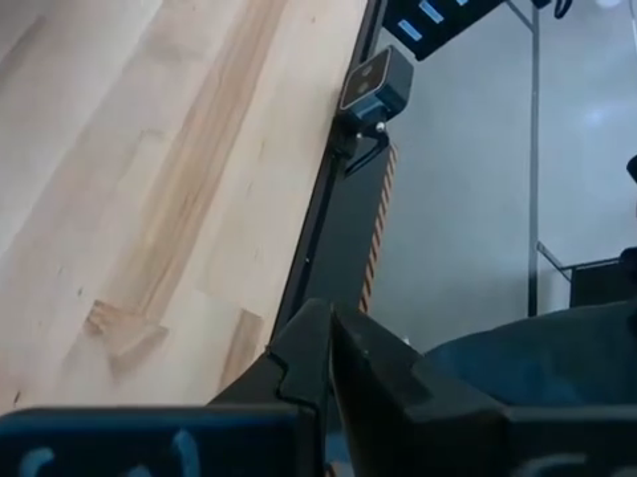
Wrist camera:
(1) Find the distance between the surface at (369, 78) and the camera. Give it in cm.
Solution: 30.7
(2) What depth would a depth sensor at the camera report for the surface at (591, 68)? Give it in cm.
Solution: 313.9
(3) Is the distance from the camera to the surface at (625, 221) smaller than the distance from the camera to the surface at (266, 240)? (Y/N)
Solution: N
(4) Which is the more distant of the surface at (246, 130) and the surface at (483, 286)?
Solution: surface at (483, 286)
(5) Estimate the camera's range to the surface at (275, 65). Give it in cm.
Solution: 31.1
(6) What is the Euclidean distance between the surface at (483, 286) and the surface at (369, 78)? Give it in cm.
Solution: 162.4
